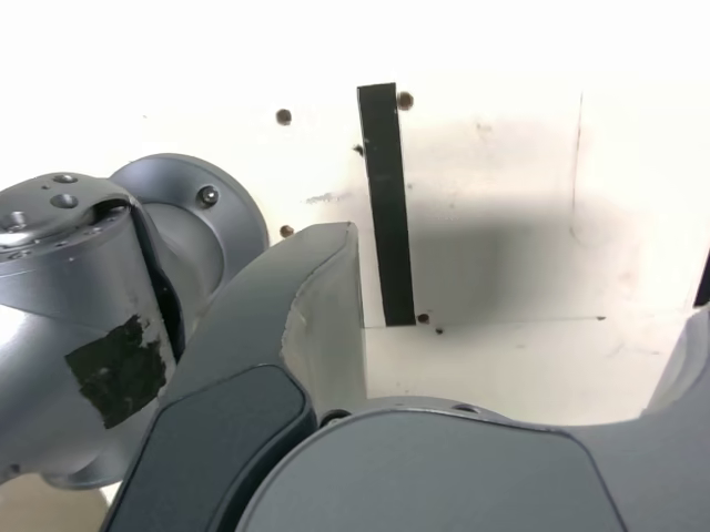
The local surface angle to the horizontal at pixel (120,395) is 56 deg.
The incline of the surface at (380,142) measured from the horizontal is 1 deg.
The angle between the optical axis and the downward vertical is 28 deg.
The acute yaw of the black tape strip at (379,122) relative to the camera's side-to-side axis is 82 deg.
